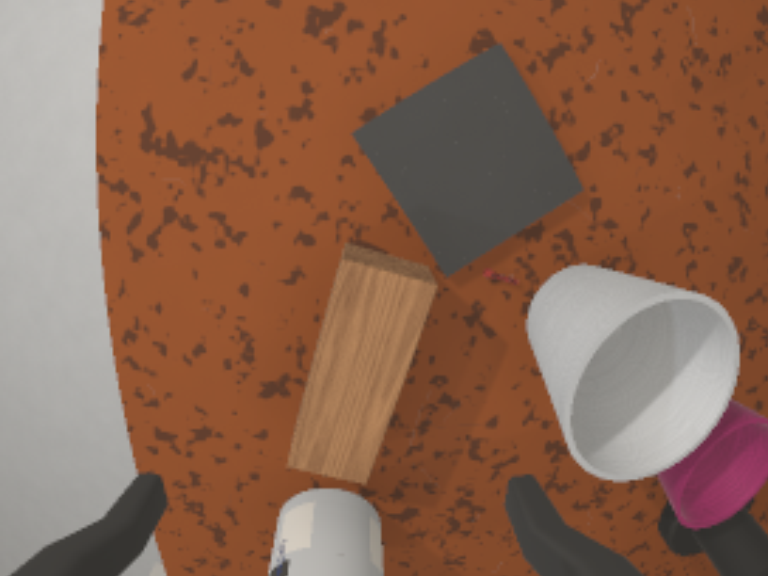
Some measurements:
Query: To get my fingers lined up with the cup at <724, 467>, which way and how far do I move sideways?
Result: 22.9 centimeters right
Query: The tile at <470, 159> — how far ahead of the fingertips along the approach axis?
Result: about 13.5 centimeters
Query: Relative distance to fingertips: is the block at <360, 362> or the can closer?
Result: the block
